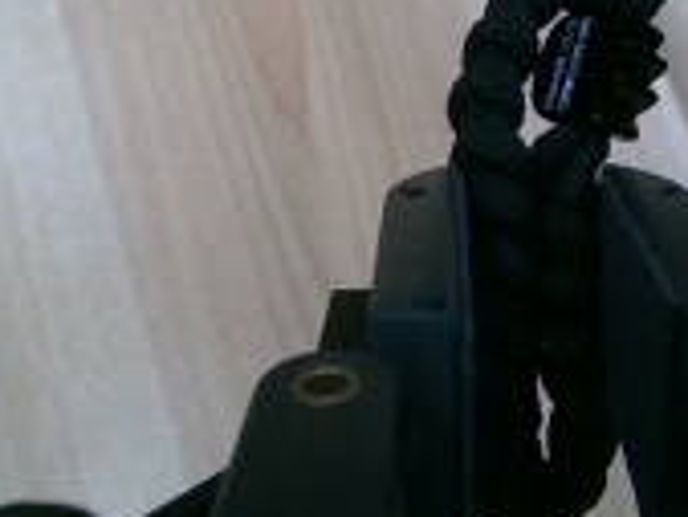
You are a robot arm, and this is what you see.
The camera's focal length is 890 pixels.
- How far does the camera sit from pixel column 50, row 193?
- Approximately 179mm
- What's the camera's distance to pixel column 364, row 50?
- Approximately 180mm
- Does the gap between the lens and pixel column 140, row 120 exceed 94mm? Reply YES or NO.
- YES
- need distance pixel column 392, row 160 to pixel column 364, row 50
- Approximately 24mm
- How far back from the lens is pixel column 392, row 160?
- Approximately 177mm
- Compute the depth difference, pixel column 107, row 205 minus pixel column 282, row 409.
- Approximately 109mm
